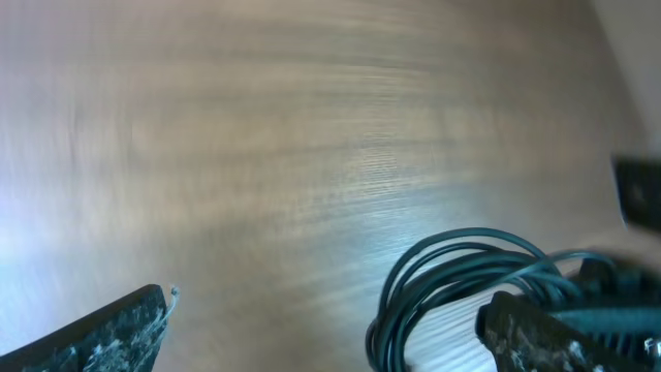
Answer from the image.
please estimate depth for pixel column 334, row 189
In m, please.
0.325 m from the camera.
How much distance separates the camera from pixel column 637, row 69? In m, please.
0.681 m, roughly.
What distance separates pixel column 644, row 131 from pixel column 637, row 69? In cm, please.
My estimate is 12.9 cm.
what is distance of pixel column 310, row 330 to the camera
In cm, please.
I'd say 27.9 cm.
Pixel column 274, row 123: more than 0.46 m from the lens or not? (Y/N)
N
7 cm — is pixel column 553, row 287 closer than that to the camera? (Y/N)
N
